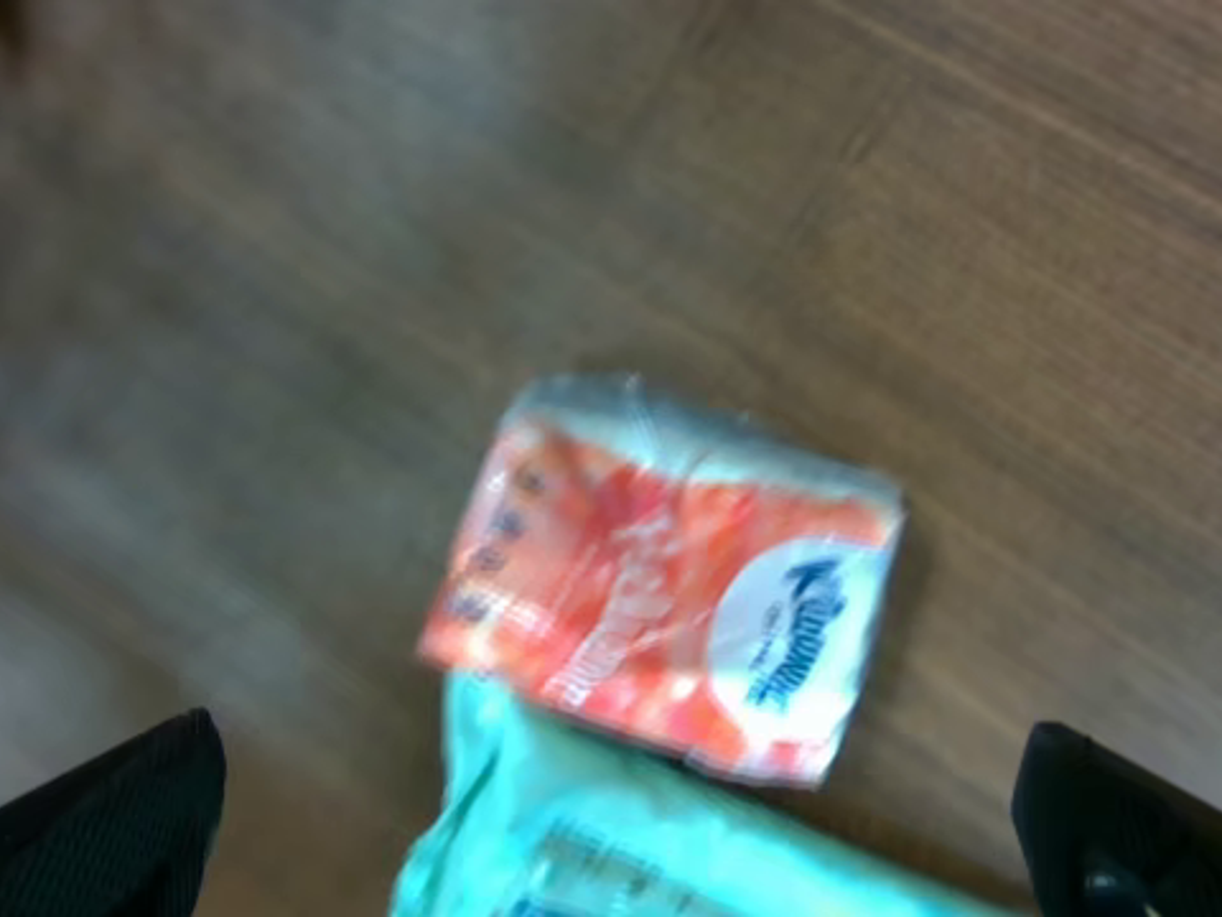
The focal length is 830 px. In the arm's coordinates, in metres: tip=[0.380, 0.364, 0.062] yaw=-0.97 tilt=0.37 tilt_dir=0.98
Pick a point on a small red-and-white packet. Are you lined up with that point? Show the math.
Small red-and-white packet: pixel (673, 548)
Spot straight below the gripper: (657, 643)
Offset right in the picture ~ 0.002 m
Offset up in the picture ~ 0.016 m
Picture right, in the arm's axes = (cos(yaw), sin(yaw)) = (cos(-0.97), sin(-0.97)) = (0.565, -0.825)
Picture up, in the arm's axes = (-sin(yaw), cos(yaw)) = (0.825, 0.565)
Move = offset right * picture right + offset up * picture up = 0.002 * (0.565, -0.825) + 0.016 * (0.825, 0.565) = (0.014, 0.007) m
New position = tip + move = (0.380, 0.364) + (0.014, 0.007) = (0.394, 0.371) m
Distance to move = sqrt(0.014**2 + 0.007**2) = 0.016 m
Lined up (within 0.02 m)? 0.016 < 0.02, so yes
